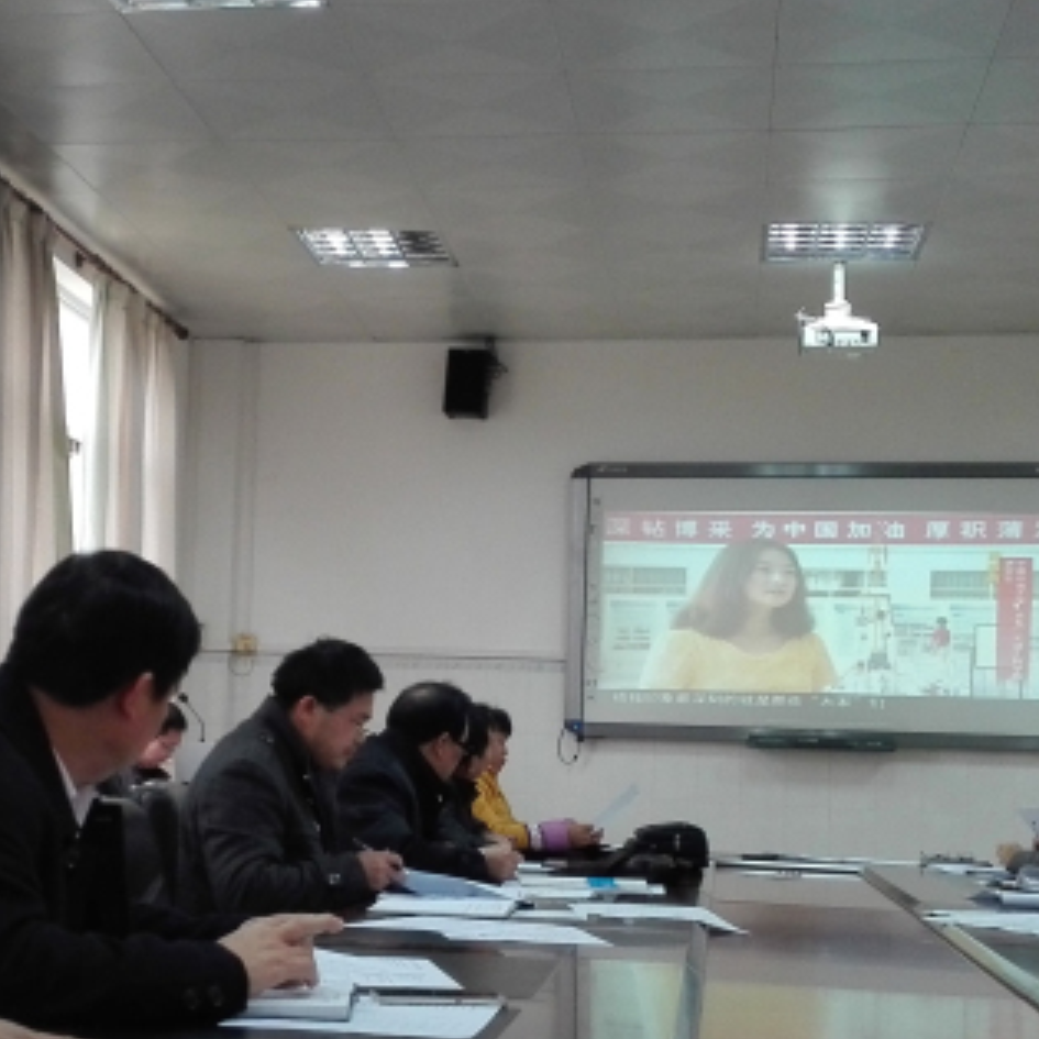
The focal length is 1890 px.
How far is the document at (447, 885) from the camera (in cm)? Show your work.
Edge pixels: (399, 880), (512, 896)
Real size ≈ 21.3 cm
Apparent size = √((512 − 399)² + (896 − 880)²) = 114 px
Depth = focal length × real size ÷ apparent size = 1890 × 21.3 ÷ 114 = 353.1 cm
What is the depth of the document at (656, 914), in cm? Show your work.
Edge pixels: (566, 908), (736, 925)
Real size ≈ 29.9 cm
Apparent size = √((736 − 566)² + (925 − 908)²) = 171 px
Depth = focal length × real size ÷ apparent size = 1890 × 29.9 ÷ 171 = 330.5 cm
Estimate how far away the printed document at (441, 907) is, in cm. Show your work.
Edge pixels: (372, 905), (514, 908)
Real size ≈ 25.1 cm
Apparent size = √((514 − 372)² + (908 − 905)²) = 142 px
Depth = focal length × real size ÷ apparent size = 1890 × 25.1 ÷ 142 = 334.1 cm
